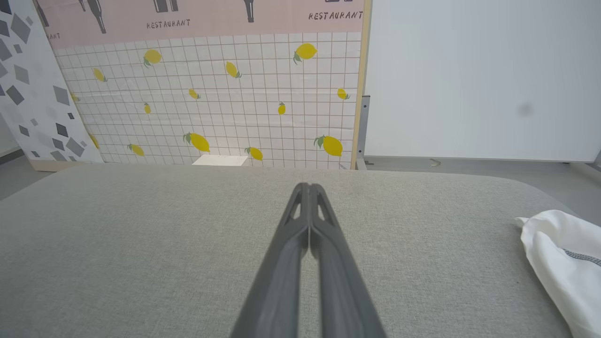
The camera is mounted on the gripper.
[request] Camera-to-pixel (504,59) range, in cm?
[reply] 86.9
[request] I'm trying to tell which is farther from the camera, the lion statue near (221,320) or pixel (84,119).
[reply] Lion statue not visible
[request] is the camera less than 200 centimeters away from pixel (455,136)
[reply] Yes
